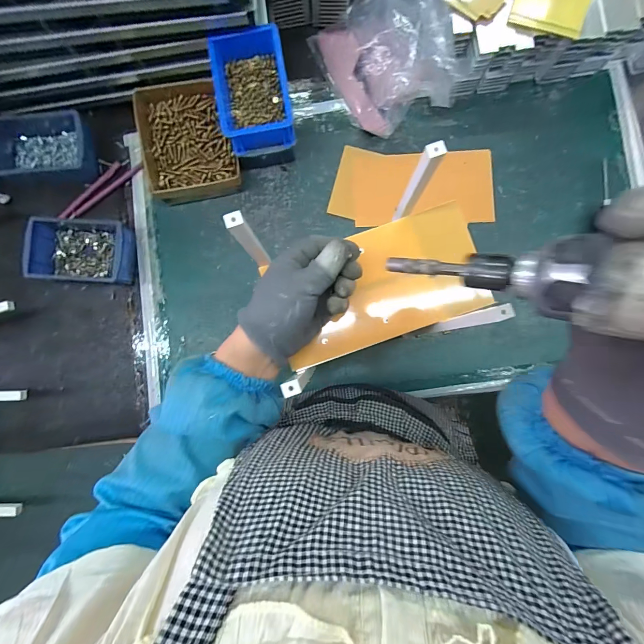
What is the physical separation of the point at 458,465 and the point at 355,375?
272 millimetres

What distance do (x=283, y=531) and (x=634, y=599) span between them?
0.673 ft

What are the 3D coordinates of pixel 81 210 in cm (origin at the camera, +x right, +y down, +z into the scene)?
(-40.7, -19.0, 55.0)

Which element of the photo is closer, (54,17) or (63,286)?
(54,17)

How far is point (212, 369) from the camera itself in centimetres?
27.8

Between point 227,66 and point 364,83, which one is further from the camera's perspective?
point 364,83

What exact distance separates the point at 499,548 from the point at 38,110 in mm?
873

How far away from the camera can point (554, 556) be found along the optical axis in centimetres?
19.2

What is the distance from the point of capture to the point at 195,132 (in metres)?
0.537

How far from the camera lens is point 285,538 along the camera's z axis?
7.15 inches

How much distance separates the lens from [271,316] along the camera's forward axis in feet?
0.906

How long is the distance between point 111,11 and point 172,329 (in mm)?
438

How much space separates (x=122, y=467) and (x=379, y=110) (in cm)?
57.4

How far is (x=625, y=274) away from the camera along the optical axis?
11.6 centimetres

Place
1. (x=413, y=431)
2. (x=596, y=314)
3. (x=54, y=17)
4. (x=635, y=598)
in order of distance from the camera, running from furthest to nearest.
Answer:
1. (x=54, y=17)
2. (x=413, y=431)
3. (x=635, y=598)
4. (x=596, y=314)

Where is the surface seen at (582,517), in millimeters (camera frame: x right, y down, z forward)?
(167, 126, 209)

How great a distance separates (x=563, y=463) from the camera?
19.7 centimetres

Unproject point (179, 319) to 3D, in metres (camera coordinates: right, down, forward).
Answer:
(-0.234, -0.004, 0.534)

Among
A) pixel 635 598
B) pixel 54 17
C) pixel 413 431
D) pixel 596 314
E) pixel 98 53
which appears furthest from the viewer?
pixel 98 53

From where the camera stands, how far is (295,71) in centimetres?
55.6

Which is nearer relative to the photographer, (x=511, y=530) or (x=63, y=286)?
(x=511, y=530)

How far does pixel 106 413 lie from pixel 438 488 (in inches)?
21.21

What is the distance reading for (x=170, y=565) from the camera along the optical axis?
0.620 feet
